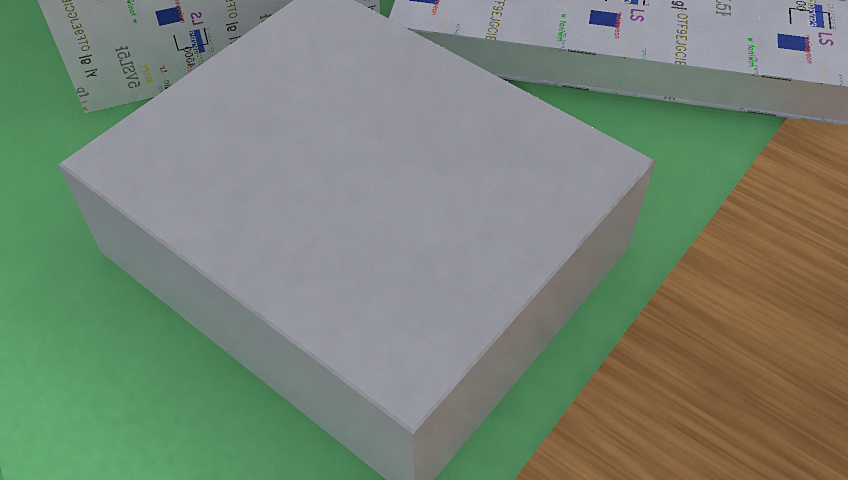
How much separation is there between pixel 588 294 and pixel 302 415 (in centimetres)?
10.6

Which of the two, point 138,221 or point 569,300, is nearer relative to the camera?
point 138,221

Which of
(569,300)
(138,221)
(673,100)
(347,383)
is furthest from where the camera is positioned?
(673,100)

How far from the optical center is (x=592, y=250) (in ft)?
0.923

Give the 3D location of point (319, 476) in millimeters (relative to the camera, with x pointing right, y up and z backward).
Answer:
(-32, -73, -272)

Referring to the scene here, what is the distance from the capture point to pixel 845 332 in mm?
301

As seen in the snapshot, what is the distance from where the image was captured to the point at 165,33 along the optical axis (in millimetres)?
352

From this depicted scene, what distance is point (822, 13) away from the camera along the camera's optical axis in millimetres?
372

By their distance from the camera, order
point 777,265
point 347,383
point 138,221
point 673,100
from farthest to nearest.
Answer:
point 673,100 > point 777,265 > point 138,221 > point 347,383

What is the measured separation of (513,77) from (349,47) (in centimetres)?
8.7

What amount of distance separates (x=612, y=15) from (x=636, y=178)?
11.8 cm

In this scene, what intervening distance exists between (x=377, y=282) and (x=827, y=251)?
173 millimetres

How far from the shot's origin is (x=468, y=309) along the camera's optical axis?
25.1 cm

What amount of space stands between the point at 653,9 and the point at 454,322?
195 millimetres

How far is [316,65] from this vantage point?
12.36 inches

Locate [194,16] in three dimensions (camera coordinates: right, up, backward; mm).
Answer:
(-91, 88, -350)

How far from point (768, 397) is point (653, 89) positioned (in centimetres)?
14.1

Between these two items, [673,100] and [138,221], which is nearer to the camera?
[138,221]

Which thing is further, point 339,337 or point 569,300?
point 569,300

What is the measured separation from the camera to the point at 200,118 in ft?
0.977

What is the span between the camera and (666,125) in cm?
36.4

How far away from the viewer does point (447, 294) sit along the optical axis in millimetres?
254

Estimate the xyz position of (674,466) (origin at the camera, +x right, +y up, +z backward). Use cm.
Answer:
(7.7, -7.0, -27.2)
